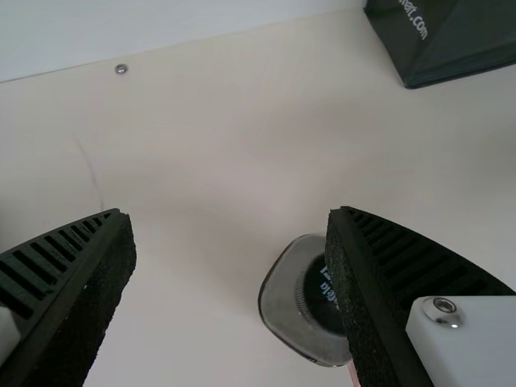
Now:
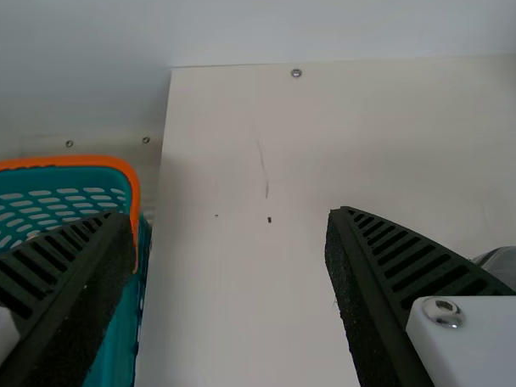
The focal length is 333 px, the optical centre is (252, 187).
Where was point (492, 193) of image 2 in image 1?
[337, 159]
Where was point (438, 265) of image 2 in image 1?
on the gripper
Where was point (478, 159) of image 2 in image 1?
[320, 126]
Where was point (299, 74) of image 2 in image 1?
[124, 69]
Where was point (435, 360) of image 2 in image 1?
on the gripper
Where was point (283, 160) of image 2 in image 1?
[116, 173]
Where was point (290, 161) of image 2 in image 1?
[124, 172]
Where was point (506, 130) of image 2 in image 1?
[344, 89]
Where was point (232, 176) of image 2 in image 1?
[60, 204]
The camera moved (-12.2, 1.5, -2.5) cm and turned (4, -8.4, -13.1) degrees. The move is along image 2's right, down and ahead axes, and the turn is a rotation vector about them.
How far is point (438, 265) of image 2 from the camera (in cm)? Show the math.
In image 1: it moves with the camera, so can't triangulate
Estimated depth ≈ 8.5 cm
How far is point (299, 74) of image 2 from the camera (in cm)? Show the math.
In image 1: (124, 69)
Lens distortion: small
Corrected for the turn = (124, 69) rotated by (-4, 8.4, 13.1) degrees = (205, 79)
Disparity in x = 205 − 299 = -94 px
Pixels from centre = 205 − 252 = -47 px
Depth = (focal length × move right − pixels from centre × move ahead) / disparity = (333 × (-12.2) − (-47) × (-2.5)) / (-94) = (-4062.6 − 117.5) / (-94) = -4180.1 / (-94) = 44.5 cm
